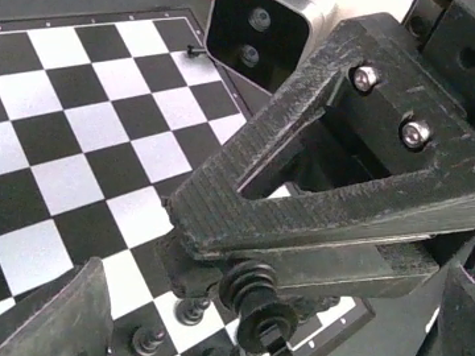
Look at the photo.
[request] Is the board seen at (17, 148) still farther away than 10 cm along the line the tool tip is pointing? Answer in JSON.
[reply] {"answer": true}
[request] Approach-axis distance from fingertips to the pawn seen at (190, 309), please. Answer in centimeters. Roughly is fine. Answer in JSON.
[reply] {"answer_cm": 13}
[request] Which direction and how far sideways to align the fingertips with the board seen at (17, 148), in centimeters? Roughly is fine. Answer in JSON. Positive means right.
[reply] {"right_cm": -15}
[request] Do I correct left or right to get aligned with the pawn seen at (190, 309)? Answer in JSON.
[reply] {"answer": "left"}
